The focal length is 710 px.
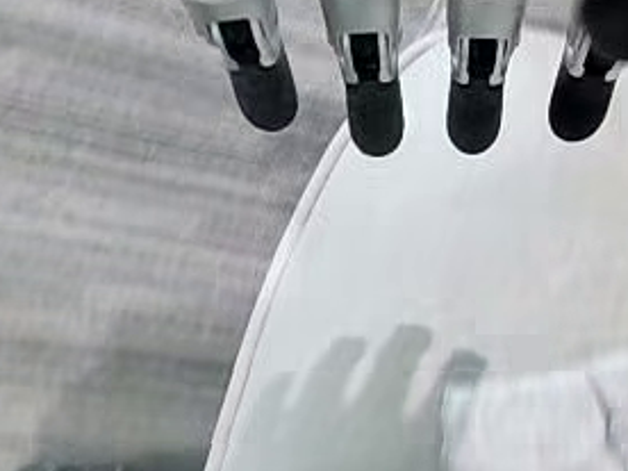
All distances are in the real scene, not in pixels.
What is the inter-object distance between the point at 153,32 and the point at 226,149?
131mm

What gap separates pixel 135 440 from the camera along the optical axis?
2.226ft

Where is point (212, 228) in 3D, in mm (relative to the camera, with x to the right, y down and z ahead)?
(-94, -7, 703)

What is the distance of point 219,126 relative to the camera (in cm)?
71.3

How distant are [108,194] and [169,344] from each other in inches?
5.95

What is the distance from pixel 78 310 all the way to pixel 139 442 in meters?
0.132

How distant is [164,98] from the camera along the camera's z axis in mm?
712

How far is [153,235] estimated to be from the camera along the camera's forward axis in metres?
0.698

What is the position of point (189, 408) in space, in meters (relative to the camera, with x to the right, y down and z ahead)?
(-0.112, 0.161, 0.687)

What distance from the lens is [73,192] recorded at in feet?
2.285

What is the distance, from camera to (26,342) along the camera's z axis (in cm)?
68.0

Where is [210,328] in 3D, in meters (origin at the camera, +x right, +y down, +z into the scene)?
(-0.095, 0.088, 0.696)

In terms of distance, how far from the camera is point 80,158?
70.0 centimetres

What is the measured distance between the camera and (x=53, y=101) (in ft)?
2.308

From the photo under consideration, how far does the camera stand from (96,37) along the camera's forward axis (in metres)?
0.714

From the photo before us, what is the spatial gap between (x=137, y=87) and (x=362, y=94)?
0.581m

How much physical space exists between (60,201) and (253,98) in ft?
1.859
